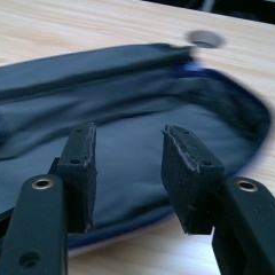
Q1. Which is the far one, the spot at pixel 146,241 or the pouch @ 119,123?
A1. pouch @ 119,123

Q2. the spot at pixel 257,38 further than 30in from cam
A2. No

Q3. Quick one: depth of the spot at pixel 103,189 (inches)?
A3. 7.2

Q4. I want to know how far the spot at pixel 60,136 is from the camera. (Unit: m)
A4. 0.213

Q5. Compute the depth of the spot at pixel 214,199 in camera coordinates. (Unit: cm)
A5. 7.9

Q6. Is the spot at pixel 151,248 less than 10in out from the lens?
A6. Yes

